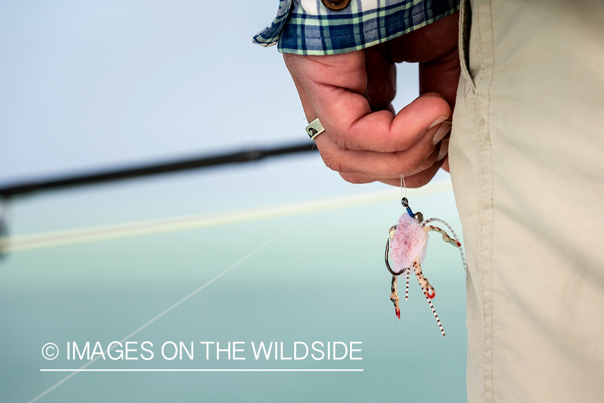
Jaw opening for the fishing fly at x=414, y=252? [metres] 0.039 m
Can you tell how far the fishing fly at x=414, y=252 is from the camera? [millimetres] 329 mm
